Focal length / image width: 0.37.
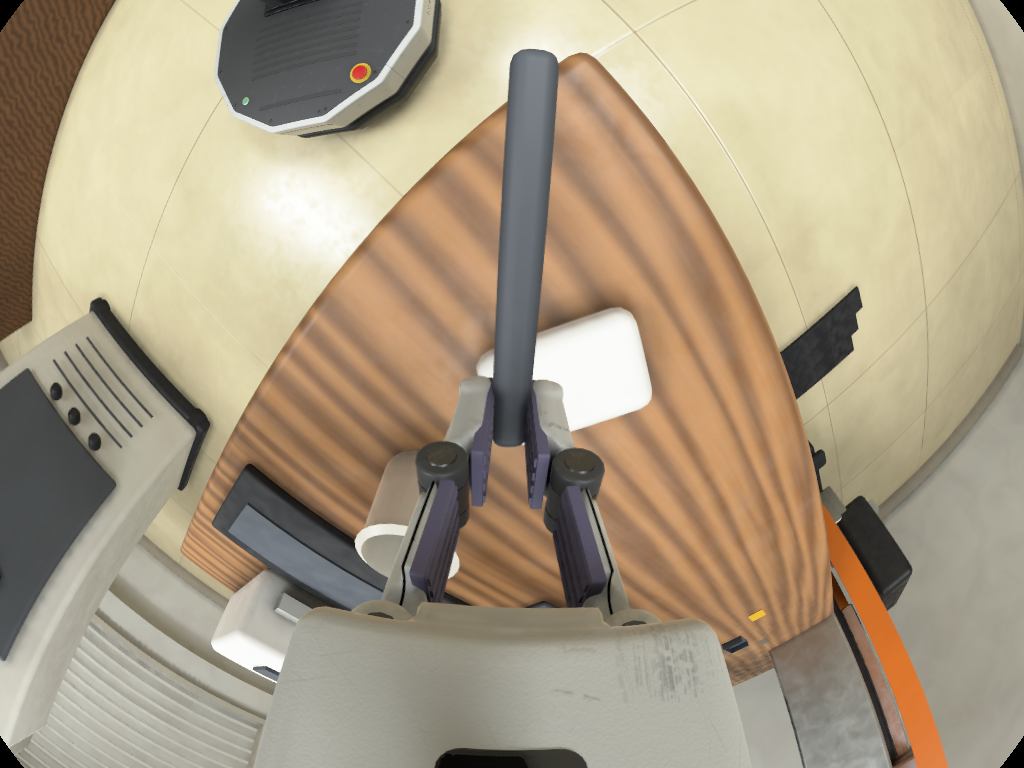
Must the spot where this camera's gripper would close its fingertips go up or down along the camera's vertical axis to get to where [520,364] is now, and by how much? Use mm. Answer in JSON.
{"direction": "up", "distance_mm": 22}

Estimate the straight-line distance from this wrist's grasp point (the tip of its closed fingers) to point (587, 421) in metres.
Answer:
0.174

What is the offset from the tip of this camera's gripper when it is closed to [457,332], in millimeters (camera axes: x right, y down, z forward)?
(-43, -57, 162)

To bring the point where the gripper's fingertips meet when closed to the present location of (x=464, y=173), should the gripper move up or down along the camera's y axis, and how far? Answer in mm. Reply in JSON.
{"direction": "up", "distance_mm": 164}

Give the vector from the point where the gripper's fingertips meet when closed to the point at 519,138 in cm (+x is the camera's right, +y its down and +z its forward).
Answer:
(0.3, -8.3, -4.8)

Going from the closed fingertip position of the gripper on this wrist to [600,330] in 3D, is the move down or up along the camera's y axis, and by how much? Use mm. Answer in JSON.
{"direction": "up", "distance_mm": 54}

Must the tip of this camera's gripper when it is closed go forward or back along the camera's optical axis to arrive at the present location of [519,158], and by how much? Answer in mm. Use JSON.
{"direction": "back", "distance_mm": 45}

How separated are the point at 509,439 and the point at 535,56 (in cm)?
12.9

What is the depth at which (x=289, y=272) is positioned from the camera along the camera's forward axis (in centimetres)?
100.2

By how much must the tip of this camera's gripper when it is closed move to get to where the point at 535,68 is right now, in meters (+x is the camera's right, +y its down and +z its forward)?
(0.007, -0.101, -0.059)

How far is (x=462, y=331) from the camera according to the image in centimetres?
29.7

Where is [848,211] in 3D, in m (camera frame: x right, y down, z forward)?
(1.183, -0.607, 0.836)

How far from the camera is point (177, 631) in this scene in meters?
1.802

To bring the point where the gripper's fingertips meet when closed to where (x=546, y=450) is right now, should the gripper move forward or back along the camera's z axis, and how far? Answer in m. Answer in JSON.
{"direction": "back", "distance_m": 0.029}

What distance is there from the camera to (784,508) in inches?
16.55

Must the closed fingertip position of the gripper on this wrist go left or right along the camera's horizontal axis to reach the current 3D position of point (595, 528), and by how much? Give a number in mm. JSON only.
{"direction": "right", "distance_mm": 21}

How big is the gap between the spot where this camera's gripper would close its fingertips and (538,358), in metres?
0.141

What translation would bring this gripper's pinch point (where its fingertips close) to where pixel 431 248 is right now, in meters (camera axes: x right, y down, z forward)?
(-0.059, -0.117, 0.127)
